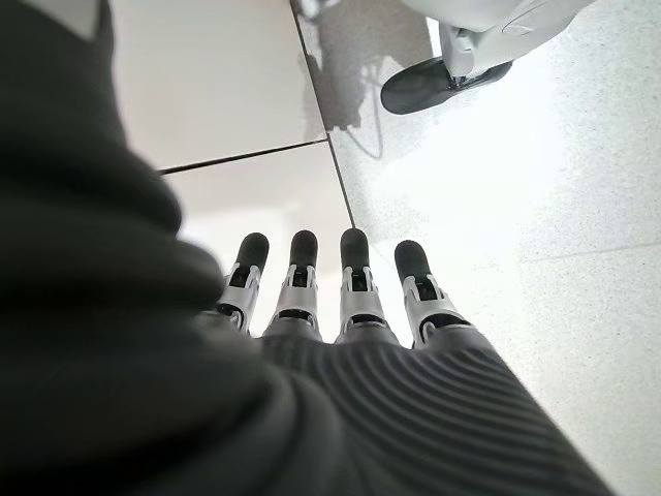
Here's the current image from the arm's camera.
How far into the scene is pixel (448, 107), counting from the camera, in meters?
0.469 m.
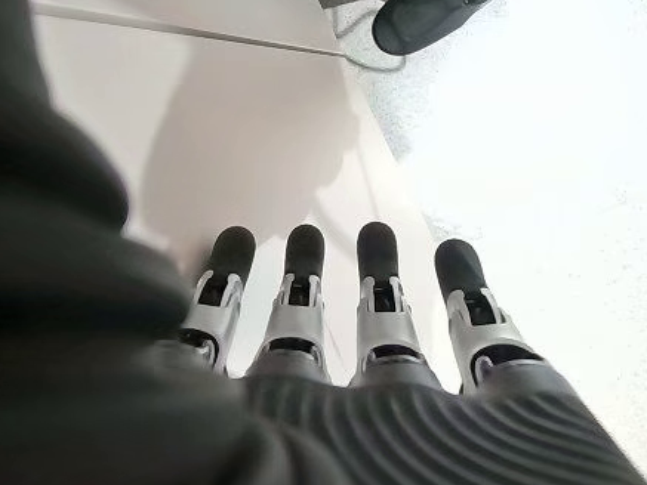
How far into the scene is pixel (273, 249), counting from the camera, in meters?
0.197 m.
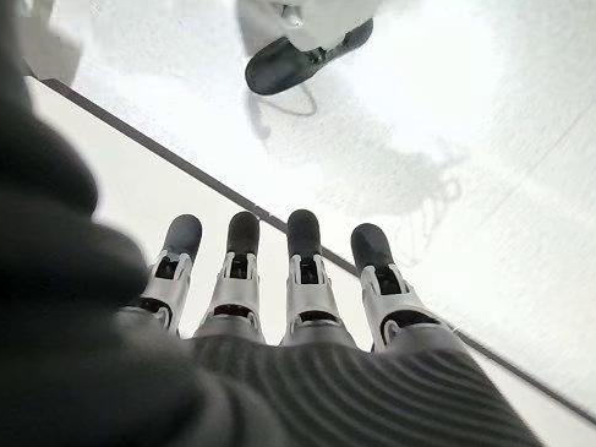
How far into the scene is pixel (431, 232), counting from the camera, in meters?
0.605 m.
